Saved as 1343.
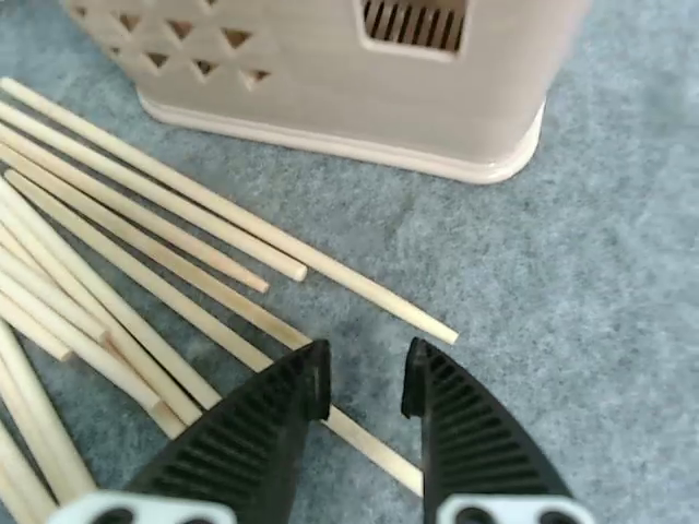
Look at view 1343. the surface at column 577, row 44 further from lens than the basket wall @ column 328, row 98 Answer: yes
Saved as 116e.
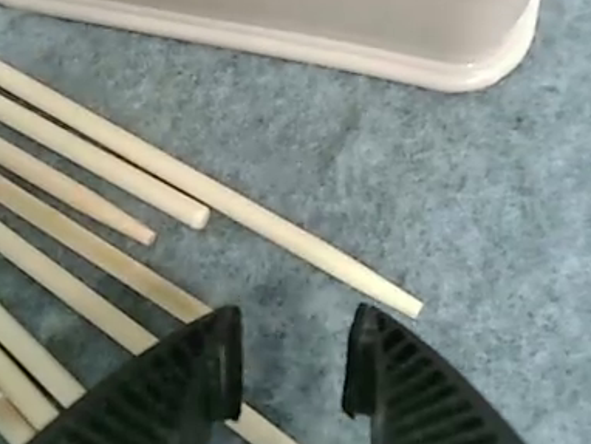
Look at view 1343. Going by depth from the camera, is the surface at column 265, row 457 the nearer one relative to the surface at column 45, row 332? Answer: yes
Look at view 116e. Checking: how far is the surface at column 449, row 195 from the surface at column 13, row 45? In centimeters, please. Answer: 11.4 cm
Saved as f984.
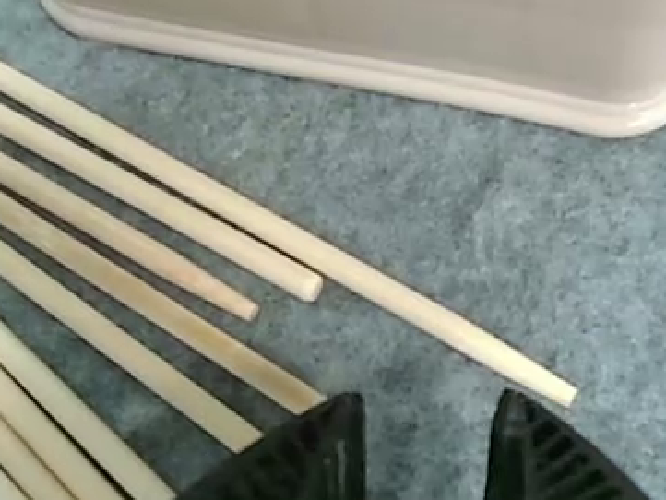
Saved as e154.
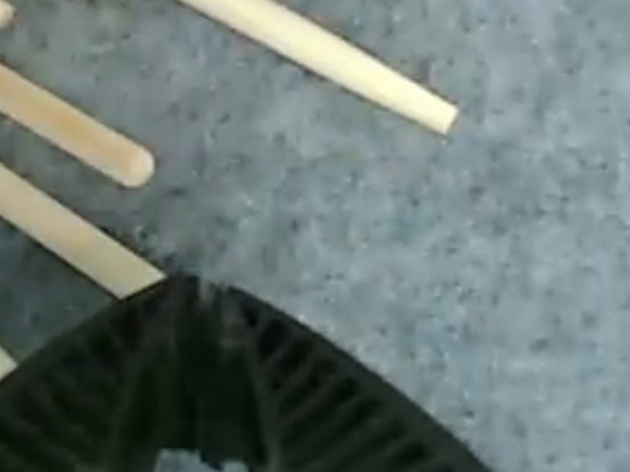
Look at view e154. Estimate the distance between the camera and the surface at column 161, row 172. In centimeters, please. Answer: 14.1 cm
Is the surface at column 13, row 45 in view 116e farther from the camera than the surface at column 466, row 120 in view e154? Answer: yes
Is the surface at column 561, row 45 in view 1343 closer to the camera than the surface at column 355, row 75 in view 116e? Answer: yes
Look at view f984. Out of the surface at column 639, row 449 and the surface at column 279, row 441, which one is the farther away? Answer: the surface at column 639, row 449
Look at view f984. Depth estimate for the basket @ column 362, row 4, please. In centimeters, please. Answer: 14.6 cm
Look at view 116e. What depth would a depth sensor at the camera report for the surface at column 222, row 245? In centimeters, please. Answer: 15.7 cm
